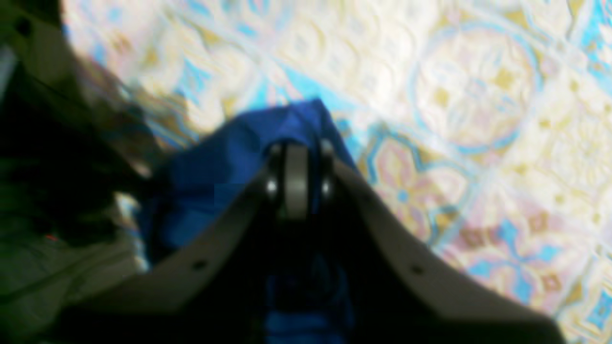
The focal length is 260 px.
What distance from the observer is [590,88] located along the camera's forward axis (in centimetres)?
17.1

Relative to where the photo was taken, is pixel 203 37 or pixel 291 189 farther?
pixel 203 37

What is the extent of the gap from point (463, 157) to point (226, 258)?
0.181 m

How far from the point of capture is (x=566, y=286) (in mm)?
183

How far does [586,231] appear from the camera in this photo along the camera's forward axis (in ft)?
0.587

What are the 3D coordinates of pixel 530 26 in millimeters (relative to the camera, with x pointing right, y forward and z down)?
(148, 171, -97)

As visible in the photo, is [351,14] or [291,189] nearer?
[291,189]

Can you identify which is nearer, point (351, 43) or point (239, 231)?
point (239, 231)

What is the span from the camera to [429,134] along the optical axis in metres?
0.185

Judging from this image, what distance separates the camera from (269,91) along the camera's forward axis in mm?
195

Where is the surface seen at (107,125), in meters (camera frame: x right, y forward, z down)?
(-0.162, 0.212, -0.038)

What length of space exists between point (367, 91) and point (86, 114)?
0.739ft

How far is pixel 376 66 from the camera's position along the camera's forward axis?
0.606 ft

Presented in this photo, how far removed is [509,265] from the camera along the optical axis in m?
0.186

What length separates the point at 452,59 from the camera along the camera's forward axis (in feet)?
0.586

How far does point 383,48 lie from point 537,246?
177 millimetres

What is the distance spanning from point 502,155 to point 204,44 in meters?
0.229
